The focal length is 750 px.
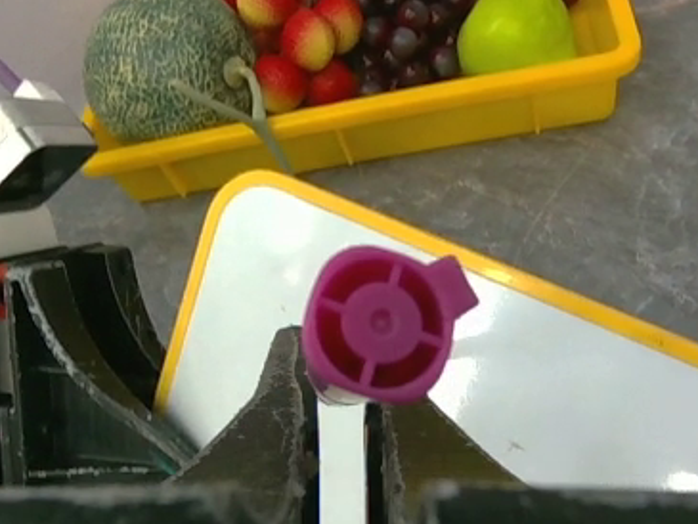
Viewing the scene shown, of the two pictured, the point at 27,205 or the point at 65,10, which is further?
the point at 65,10

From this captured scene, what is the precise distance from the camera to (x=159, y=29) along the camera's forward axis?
467mm

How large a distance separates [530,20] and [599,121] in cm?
8.0

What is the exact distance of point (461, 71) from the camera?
499 mm

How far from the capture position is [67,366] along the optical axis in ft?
0.890

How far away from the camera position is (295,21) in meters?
0.486

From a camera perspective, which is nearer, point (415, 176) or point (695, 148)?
point (695, 148)

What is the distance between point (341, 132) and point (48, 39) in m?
0.331

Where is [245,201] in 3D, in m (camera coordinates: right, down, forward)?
(-0.038, -0.022, 0.277)

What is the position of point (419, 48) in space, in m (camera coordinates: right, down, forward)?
(0.048, -0.143, 0.500)

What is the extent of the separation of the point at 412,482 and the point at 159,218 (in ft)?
1.601

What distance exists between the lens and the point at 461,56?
486 mm

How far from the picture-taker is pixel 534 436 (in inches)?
8.83

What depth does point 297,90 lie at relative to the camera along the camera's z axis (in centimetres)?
50.5

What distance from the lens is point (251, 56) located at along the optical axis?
0.512 meters

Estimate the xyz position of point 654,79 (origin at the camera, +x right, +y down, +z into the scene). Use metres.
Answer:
(0.201, -0.120, 0.486)

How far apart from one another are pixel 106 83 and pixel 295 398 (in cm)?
41.5

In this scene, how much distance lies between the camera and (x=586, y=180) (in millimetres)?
459

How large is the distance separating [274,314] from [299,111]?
0.231 m

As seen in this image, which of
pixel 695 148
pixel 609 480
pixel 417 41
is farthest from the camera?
pixel 417 41

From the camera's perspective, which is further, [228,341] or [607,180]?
[607,180]

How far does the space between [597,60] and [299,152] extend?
19.4 cm

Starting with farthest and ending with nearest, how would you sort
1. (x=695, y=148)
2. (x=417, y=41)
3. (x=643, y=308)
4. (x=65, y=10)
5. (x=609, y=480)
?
(x=65, y=10), (x=417, y=41), (x=695, y=148), (x=643, y=308), (x=609, y=480)
